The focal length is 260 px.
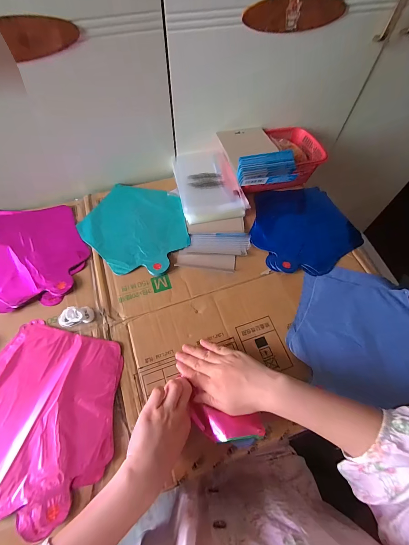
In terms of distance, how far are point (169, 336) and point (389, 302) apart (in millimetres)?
414

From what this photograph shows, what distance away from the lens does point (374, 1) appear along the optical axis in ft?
1.626

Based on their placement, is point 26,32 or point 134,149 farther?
point 134,149

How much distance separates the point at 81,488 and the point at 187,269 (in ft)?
1.158

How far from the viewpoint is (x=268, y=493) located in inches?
14.99

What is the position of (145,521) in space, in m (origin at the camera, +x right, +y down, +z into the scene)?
(-0.098, 0.415, 0.429)

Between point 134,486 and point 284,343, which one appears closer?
point 134,486

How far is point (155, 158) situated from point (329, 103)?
18.56 inches

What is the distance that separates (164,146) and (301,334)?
55.3 centimetres

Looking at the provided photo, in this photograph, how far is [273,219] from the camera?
22.78 inches

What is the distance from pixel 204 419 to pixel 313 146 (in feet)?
2.092

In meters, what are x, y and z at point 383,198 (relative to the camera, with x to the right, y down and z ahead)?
(0.858, -0.358, 1.235)

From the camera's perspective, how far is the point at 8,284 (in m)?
0.475

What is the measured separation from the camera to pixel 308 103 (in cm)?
66.1

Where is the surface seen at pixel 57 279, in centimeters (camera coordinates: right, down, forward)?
(-27.6, 1.3, 48.3)

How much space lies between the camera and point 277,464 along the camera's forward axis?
1.553ft

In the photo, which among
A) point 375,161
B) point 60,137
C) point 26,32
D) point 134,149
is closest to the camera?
point 26,32

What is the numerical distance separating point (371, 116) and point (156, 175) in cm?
108.4

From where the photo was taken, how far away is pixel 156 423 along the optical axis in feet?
1.067

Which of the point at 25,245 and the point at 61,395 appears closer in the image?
the point at 61,395

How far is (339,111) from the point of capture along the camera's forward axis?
67.7cm

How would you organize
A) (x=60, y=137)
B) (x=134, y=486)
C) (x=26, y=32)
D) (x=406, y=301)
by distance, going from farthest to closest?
(x=60, y=137)
(x=406, y=301)
(x=26, y=32)
(x=134, y=486)

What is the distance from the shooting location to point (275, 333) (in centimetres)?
44.6
